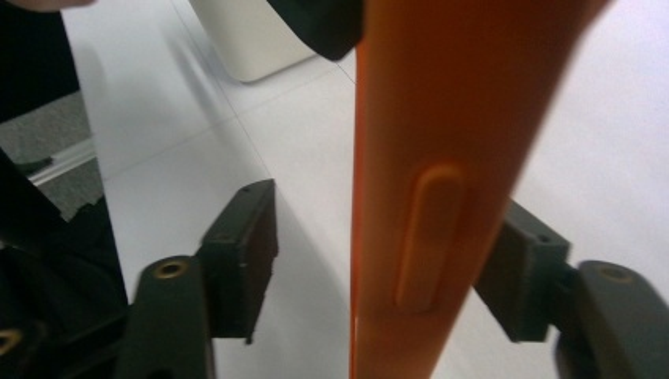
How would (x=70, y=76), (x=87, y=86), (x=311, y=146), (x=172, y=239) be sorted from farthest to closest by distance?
1. (x=70, y=76)
2. (x=87, y=86)
3. (x=311, y=146)
4. (x=172, y=239)

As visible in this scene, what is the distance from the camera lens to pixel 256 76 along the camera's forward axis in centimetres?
27.2

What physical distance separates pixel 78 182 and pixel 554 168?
1255mm

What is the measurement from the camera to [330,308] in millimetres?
186

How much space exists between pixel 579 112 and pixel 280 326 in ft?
0.784

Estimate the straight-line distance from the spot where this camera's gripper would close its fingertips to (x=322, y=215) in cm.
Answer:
10.4

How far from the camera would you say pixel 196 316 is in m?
0.060

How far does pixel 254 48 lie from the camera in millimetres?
249

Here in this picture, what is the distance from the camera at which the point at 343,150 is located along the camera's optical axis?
237mm

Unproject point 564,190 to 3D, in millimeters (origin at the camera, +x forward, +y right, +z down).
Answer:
(205, 140, 0)

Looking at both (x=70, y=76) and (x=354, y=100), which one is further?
(x=70, y=76)

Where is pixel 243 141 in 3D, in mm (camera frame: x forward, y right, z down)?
(252, -66, -36)

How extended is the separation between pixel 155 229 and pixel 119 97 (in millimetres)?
140

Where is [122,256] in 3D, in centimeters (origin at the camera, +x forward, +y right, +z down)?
(21.6, -13.4, 4.2)

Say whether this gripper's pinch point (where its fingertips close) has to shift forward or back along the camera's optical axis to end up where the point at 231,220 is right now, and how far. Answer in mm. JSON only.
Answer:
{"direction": "back", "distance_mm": 29}

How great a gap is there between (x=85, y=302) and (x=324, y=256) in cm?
17.8

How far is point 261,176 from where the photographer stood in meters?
0.234

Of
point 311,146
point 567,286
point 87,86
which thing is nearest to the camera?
point 567,286

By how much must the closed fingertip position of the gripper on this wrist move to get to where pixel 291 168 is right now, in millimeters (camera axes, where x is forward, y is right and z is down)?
(123, -38, -23)

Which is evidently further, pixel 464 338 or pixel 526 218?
pixel 464 338

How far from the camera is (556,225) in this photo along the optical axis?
7.67 inches

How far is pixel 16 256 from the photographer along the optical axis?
26.2 centimetres

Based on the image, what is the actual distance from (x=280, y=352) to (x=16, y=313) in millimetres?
183

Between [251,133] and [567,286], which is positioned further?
[251,133]

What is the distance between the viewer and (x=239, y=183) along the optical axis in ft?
0.765

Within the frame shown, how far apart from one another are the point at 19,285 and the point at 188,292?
26.6 cm

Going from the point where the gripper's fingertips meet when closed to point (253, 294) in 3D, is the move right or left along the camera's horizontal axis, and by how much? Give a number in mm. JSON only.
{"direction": "left", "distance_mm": 28}
